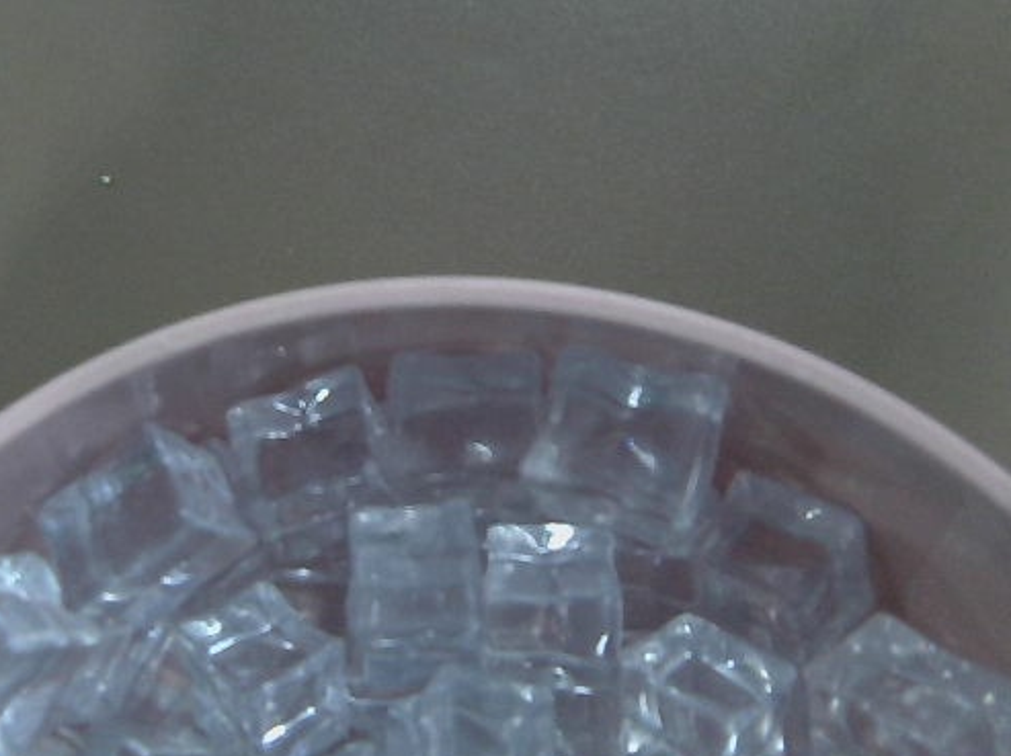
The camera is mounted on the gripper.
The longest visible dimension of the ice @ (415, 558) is 30 mm.
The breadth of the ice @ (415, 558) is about 21 mm.
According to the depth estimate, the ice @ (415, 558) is 153 mm from the camera.
